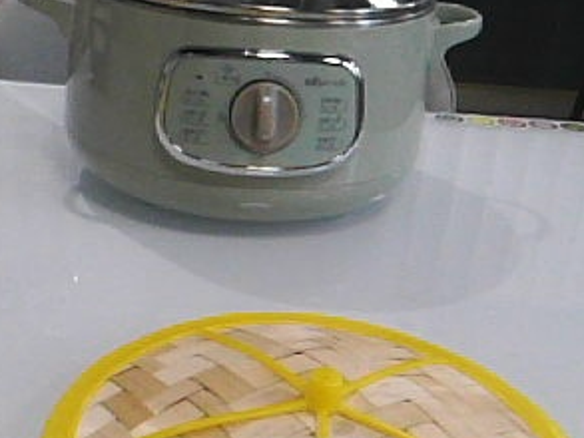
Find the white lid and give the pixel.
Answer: I don't see the white lid anywhere in the frame.
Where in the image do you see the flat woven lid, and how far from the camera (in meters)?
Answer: [401, 417], 0.389 meters
